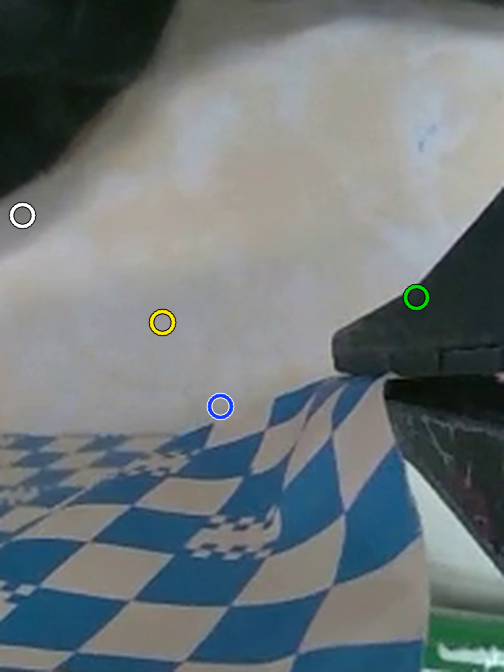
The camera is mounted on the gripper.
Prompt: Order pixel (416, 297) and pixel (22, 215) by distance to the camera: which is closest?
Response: pixel (416, 297)

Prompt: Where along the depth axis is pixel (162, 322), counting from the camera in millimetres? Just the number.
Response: 279

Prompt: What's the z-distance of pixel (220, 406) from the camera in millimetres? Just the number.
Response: 277

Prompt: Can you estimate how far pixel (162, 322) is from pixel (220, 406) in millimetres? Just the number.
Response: 28

